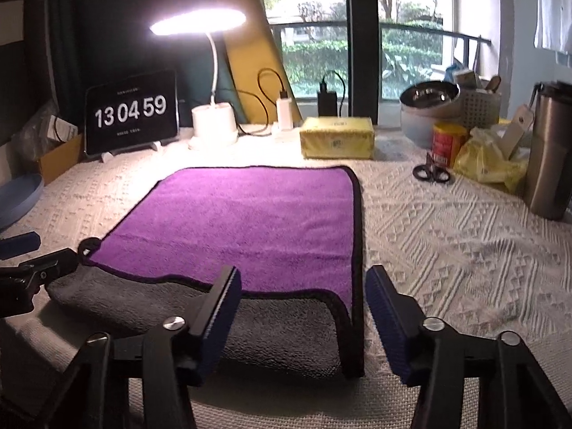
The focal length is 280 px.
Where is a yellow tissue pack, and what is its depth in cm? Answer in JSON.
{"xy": [327, 138], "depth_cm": 43.6}
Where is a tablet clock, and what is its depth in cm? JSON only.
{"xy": [133, 112], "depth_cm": 53.8}
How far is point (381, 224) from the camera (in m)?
0.288
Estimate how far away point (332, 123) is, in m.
0.457
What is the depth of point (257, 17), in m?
0.452
